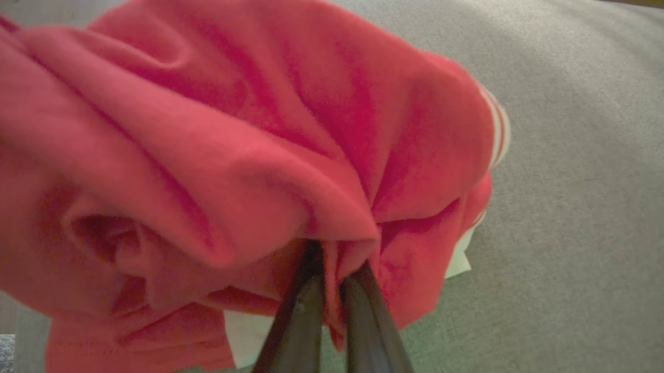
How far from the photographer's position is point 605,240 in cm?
17.2

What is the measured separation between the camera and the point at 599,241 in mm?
171

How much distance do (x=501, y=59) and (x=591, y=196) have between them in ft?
0.454

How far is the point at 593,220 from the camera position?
17.7cm

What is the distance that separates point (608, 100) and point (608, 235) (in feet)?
0.506

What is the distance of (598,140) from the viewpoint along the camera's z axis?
0.697 ft

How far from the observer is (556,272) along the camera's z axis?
0.499ft

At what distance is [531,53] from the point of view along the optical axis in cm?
24.9

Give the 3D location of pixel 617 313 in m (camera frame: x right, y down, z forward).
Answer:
(0.177, 0.078, 0.152)

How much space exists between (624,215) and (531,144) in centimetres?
8.3

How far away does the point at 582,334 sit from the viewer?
0.469 feet

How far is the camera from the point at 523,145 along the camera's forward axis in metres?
0.196

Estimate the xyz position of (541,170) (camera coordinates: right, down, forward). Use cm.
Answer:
(15.5, -1.2, 18.8)

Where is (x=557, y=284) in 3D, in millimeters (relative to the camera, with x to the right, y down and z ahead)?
(133, 57, 149)

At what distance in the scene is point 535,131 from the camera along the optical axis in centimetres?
20.4
